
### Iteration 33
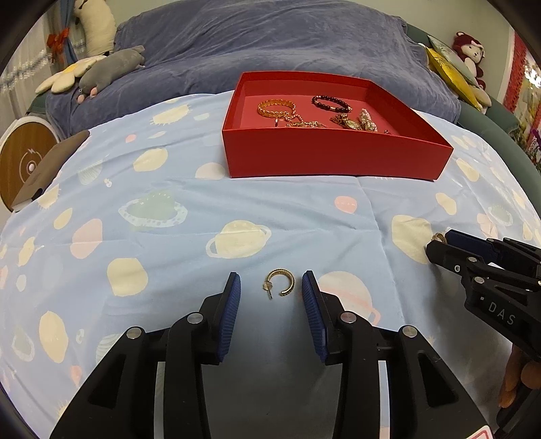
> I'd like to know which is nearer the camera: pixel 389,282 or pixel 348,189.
The closer one is pixel 389,282.
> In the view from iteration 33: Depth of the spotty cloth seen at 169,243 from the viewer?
I'd say 5.5 inches.

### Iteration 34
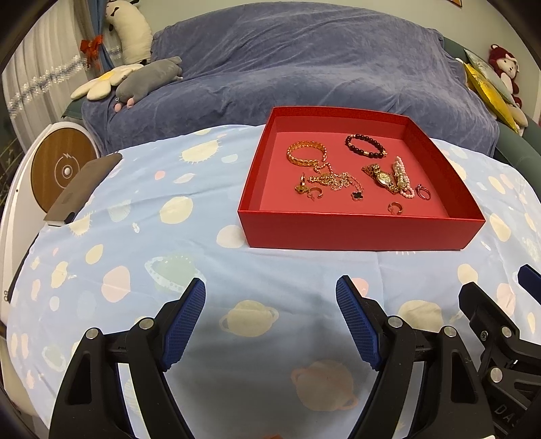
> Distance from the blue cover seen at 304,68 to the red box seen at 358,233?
Looks like 36.8 inches.
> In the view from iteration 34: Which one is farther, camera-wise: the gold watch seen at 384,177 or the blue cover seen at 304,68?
Farther: the blue cover
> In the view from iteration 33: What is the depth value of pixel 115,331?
Around 3.8 inches.
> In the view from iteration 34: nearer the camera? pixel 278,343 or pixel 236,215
Pixel 278,343.
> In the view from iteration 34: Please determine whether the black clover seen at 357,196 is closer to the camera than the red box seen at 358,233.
No.
